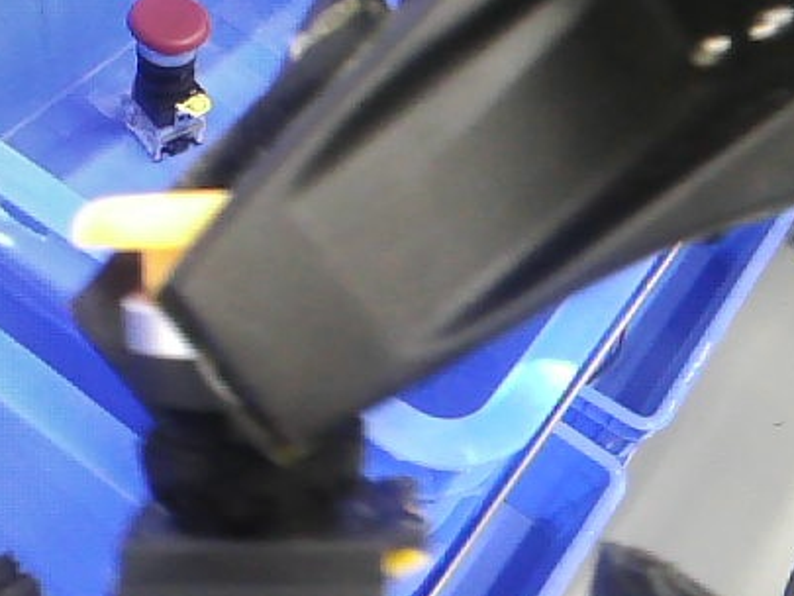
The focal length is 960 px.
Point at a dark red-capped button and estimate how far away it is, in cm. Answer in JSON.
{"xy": [169, 24], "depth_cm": 48.2}
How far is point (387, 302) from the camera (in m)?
0.110
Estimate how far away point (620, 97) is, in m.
0.105
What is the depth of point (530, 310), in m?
0.108
